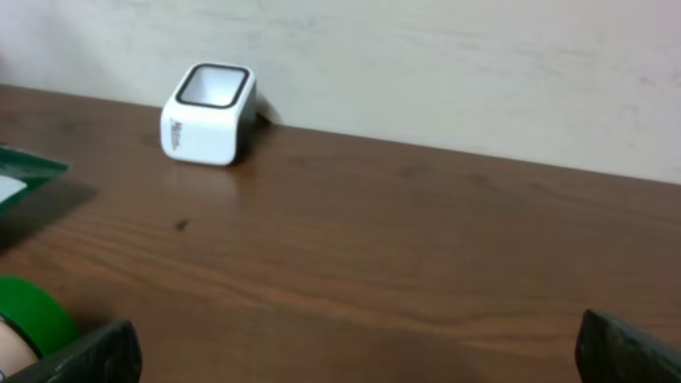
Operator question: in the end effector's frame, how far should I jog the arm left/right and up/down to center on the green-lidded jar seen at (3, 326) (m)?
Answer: It's 0.175 metres to the left and 0.079 metres down.
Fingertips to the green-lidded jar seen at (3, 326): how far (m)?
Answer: 0.216 metres away.
